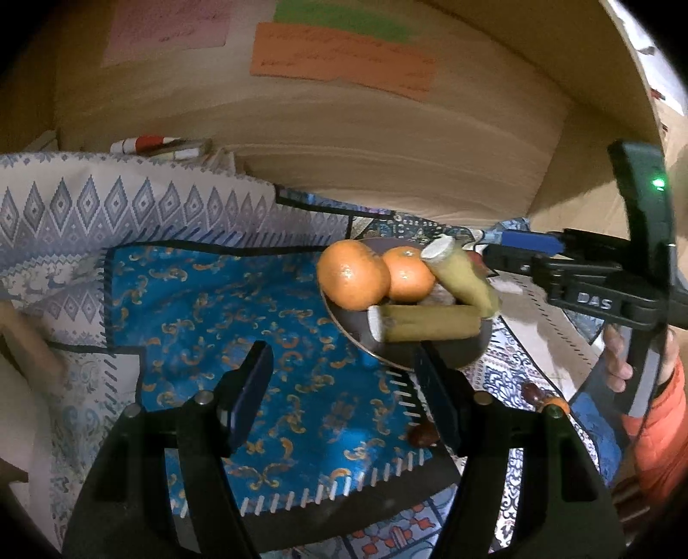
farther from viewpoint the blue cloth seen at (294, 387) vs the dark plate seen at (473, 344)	The dark plate
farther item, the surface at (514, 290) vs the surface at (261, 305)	The surface at (514, 290)
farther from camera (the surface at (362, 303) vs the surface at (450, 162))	The surface at (450, 162)
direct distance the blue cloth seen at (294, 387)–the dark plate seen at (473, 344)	17.3 cm
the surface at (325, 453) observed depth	15.5 cm
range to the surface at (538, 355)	25.1 cm
